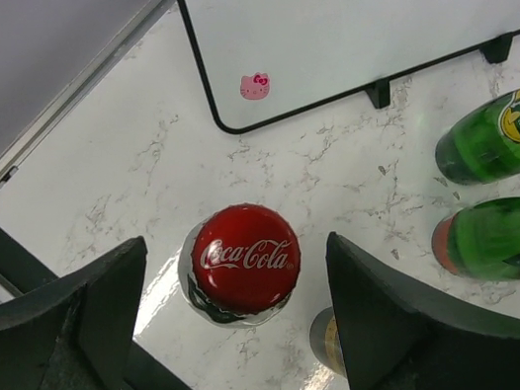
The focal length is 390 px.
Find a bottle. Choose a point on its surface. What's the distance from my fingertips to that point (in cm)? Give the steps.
Where the fingertips would meet: at (233, 247), depth ≈ 14.9 cm
Bottle: at (499, 142), depth ≈ 30.6 cm
Forward = object depth - fingertip depth = 30.6 - 14.9 = 15.7 cm
Right of the fingertips ≈ 21.1 cm
Down from the fingertips ≈ -6.4 cm
Total distance = √(forward² + right² + down²) = √(15.7² + 21.1² + (-6.4)²) = 27.1 cm
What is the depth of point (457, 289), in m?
0.374
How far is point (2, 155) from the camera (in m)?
0.407
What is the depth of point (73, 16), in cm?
39.2
